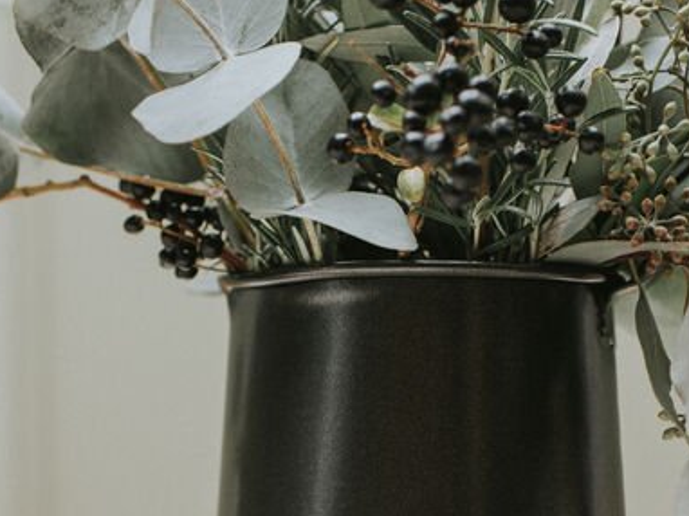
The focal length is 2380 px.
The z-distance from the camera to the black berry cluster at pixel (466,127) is 60.5 cm.
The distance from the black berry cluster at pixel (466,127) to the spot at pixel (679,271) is 10.9 cm.
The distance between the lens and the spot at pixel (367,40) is 67.4 cm.
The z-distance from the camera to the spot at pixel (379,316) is 69.4 cm.
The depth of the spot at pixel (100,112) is 67.5 cm.
